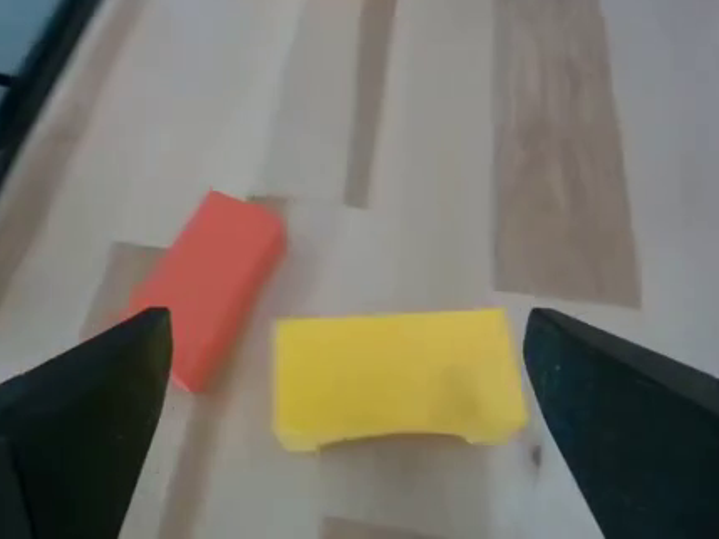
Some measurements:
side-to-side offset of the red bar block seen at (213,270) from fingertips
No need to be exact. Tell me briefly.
I'd say 37 millimetres left.
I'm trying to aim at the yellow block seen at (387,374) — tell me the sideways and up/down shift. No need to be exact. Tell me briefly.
11 millimetres right and 23 millimetres down to line up with the yellow block seen at (387,374).
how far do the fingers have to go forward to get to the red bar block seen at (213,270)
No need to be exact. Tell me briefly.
58 millimetres ahead.
